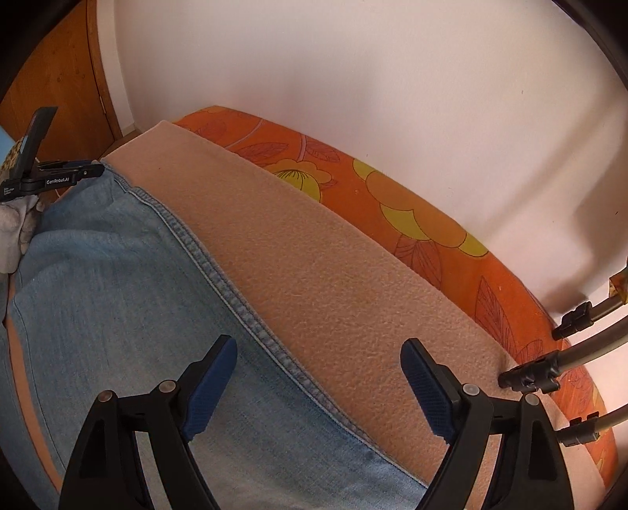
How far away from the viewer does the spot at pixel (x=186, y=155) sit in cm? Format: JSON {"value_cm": 20.3}
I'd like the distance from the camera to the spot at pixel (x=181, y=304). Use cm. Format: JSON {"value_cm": 12.1}
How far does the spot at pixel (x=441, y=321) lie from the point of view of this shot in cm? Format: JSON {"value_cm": 13.3}
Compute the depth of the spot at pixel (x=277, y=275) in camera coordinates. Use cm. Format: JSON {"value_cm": 14.1}
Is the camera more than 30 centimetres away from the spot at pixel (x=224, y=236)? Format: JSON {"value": false}
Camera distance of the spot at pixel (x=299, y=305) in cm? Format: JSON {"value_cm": 13.3}
